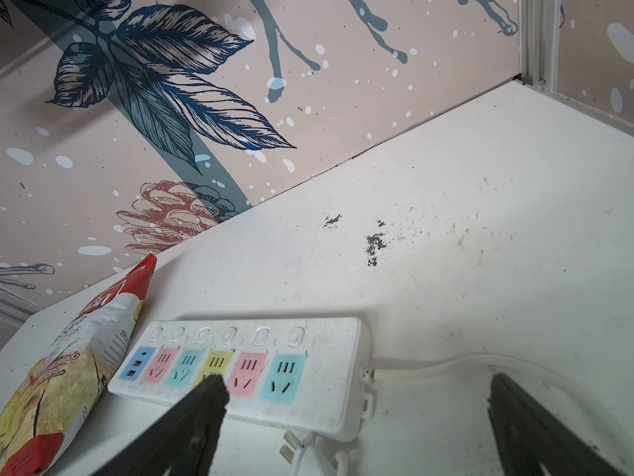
Prompt: I want to add a text label beside the power strip on its side facing the gripper. Should it go to the left or right of the power strip?
Response: right

Prompt: If a banner gradually covered the image from the bottom up, which of the power strip or the white corded plug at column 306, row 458 would be hidden first?
Response: the white corded plug

Prompt: If you pan a magnifier downward starting at the photo's top edge, which of the white corded plug or the power strip does it pass over first?
Response: the power strip

